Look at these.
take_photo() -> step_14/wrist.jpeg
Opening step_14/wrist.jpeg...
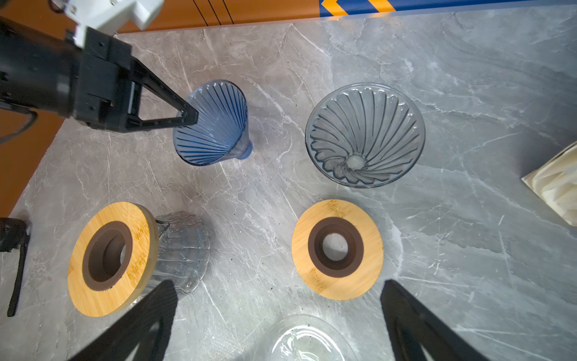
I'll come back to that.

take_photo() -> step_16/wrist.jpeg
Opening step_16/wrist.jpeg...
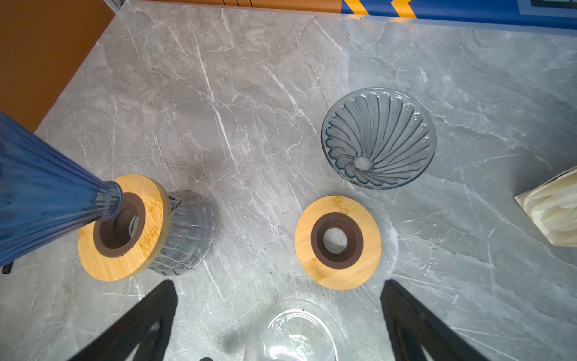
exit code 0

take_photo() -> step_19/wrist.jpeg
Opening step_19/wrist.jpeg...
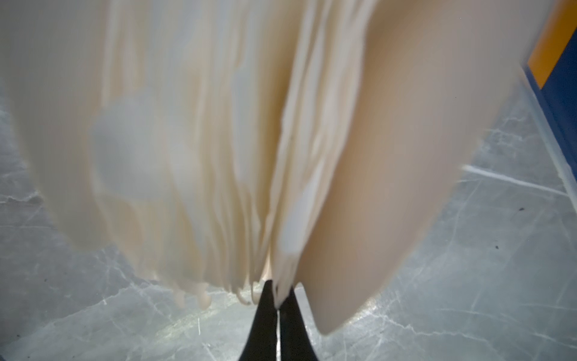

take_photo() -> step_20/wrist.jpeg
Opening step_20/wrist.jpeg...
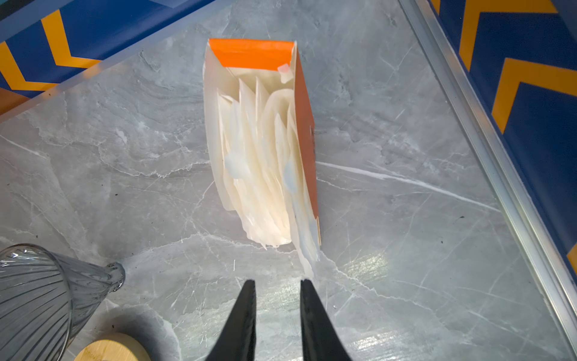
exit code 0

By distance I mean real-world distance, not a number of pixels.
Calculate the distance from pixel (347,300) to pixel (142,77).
364 mm
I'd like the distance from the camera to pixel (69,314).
167 mm
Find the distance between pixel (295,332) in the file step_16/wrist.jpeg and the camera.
241 mm
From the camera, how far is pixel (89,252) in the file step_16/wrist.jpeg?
202 mm
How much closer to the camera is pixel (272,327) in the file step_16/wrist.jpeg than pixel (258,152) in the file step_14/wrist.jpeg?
74 mm
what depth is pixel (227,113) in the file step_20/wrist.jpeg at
123 mm
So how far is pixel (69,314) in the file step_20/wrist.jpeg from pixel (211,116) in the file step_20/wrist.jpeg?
197 mm
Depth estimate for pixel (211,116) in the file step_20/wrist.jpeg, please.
125 mm
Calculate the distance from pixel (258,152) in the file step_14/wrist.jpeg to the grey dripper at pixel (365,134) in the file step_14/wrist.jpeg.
158 mm
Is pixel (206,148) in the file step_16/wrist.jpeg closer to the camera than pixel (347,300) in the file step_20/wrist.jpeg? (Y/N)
N
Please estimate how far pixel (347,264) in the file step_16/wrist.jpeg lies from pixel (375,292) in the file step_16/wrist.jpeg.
52 mm
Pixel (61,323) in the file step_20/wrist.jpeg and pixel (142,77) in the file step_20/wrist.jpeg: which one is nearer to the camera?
pixel (61,323) in the file step_20/wrist.jpeg
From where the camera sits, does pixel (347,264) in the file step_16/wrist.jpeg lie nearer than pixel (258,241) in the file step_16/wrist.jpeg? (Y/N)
Y
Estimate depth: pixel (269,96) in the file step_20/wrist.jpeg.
120 mm
